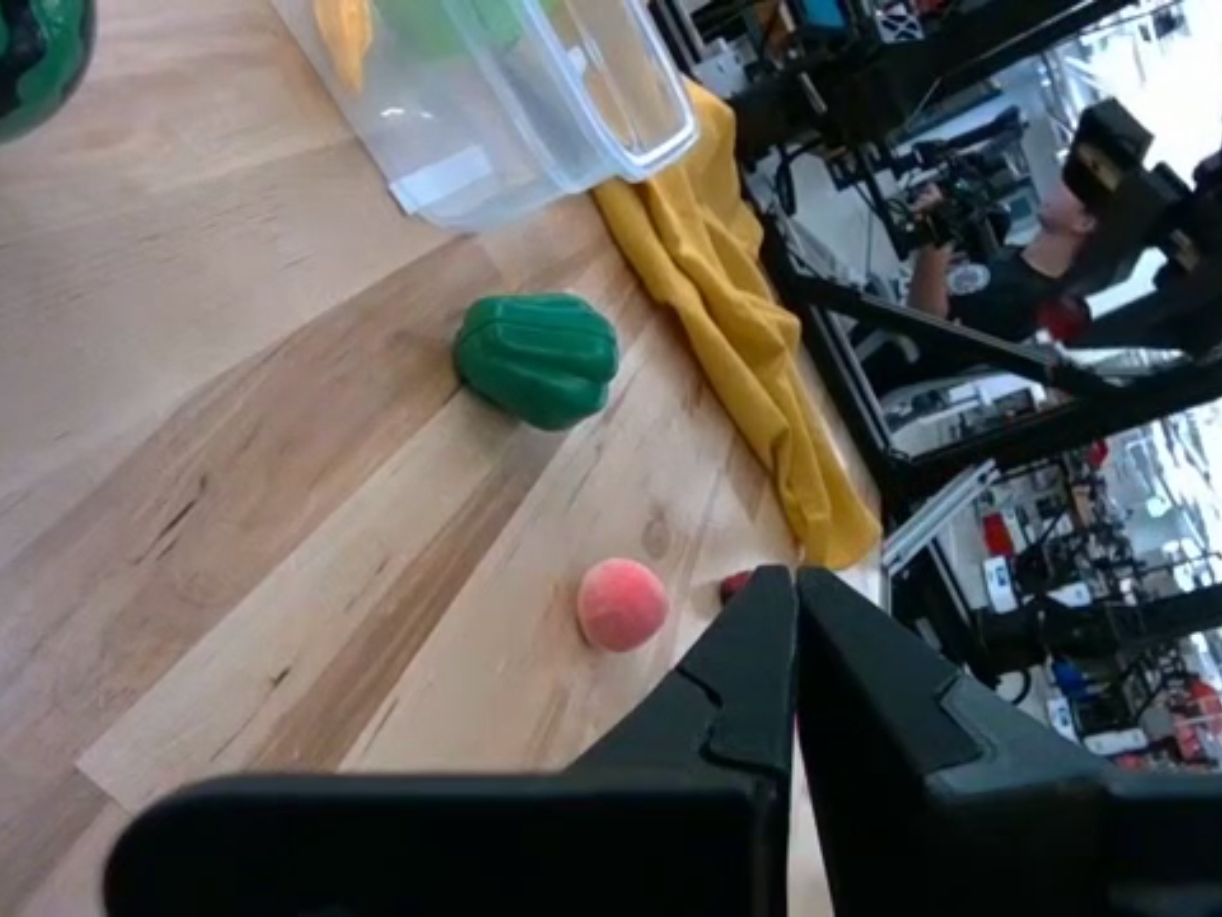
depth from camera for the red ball about 0.301 m
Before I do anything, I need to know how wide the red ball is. about 0.033 m
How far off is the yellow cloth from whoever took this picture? about 0.503 m
